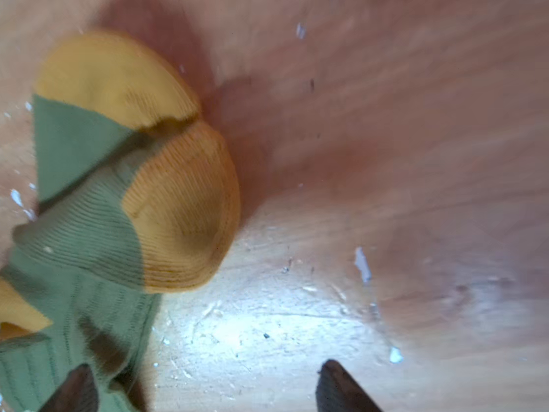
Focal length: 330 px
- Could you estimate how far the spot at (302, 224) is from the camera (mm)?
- Roughly 132 mm
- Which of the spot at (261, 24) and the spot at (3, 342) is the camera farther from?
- The spot at (3, 342)
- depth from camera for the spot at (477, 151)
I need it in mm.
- Roughly 116 mm
